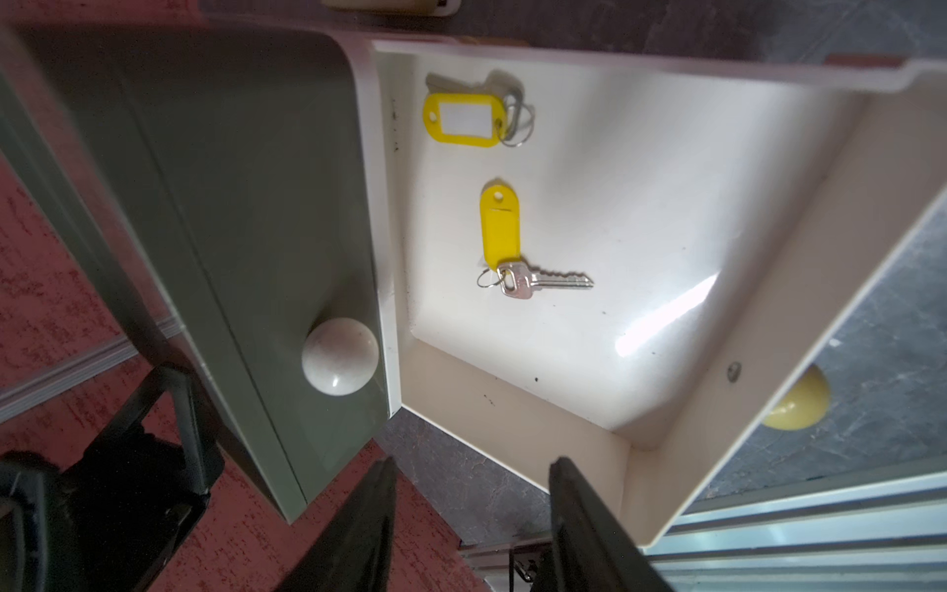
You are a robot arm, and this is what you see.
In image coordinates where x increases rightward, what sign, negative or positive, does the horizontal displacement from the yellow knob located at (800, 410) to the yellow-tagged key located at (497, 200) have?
negative
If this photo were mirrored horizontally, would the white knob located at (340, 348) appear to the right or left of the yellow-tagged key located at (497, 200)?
right
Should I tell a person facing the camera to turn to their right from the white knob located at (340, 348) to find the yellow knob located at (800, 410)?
no
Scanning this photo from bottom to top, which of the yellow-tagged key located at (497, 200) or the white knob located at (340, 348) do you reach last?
the yellow-tagged key
